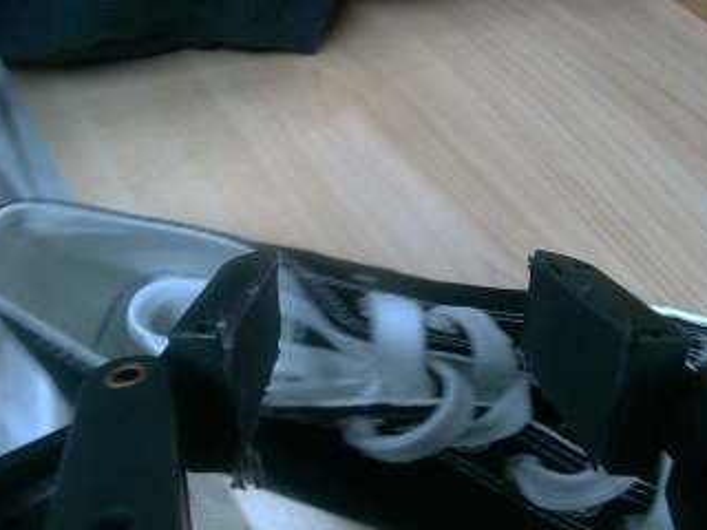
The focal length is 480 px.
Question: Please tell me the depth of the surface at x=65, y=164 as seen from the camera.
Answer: 218 mm.

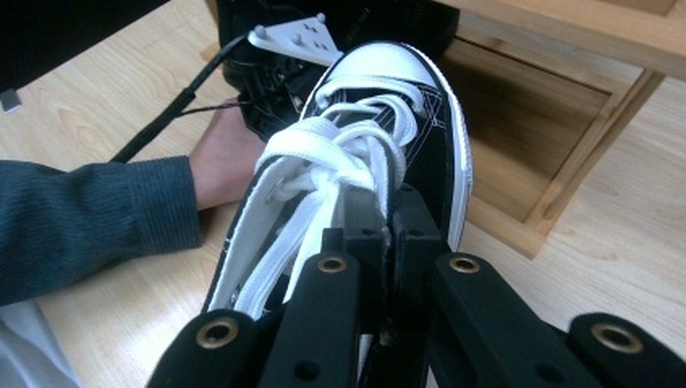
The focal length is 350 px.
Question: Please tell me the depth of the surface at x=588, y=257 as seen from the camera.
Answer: 279 mm.

